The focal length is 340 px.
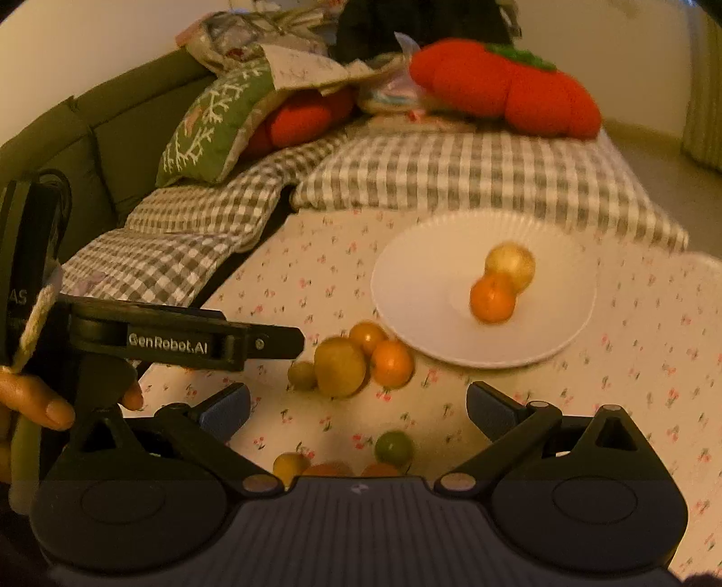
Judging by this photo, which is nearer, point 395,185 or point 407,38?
point 395,185

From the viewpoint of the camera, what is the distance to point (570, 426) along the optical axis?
0.075m

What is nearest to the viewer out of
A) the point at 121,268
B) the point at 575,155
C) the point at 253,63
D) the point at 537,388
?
the point at 537,388

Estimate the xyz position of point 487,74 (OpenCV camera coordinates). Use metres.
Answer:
(0.197, -0.355, 0.396)

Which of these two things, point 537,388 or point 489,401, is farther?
point 537,388

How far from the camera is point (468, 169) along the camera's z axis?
16.21 inches

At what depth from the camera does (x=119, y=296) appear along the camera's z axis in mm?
378

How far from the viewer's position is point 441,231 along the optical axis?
1.167ft

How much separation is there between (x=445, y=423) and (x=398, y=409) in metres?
0.040

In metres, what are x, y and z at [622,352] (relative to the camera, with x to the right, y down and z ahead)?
(0.242, 0.042, 0.235)

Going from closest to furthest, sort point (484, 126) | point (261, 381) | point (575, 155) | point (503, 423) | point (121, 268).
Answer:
point (503, 423) → point (261, 381) → point (575, 155) → point (121, 268) → point (484, 126)

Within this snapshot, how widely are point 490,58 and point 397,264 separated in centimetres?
41.1

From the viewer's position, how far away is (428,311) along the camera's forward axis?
0.978 ft

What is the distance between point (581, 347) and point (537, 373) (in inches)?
2.26

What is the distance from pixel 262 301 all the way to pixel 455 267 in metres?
0.227

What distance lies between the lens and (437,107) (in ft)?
1.824

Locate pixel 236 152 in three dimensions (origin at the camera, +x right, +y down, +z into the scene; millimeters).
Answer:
(-218, -276, 530)

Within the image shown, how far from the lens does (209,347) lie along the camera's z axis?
132mm

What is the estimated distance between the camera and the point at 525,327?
0.258m

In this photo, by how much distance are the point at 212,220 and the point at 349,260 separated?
0.274 metres

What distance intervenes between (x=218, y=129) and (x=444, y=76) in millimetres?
396

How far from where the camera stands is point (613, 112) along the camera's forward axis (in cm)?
138.1
